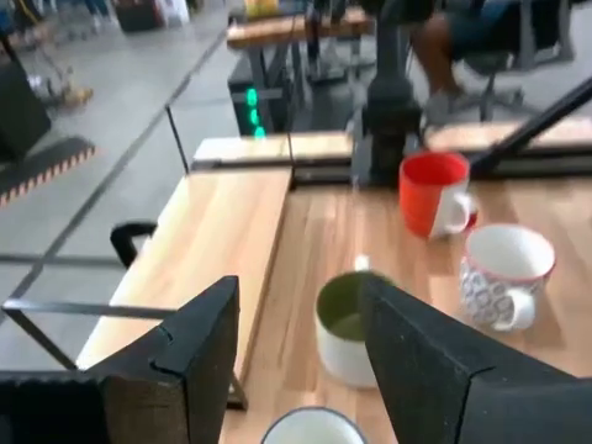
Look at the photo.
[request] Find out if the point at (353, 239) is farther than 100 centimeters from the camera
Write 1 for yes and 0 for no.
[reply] 0
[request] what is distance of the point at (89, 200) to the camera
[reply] Approximately 228.0 centimeters
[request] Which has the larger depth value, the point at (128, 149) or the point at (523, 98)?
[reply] The point at (128, 149)
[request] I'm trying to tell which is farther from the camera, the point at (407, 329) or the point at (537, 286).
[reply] The point at (537, 286)
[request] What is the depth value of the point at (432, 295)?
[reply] Approximately 51.6 centimeters
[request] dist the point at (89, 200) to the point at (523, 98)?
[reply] Approximately 253.6 centimeters
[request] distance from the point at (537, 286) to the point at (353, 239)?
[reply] Approximately 26.2 centimeters
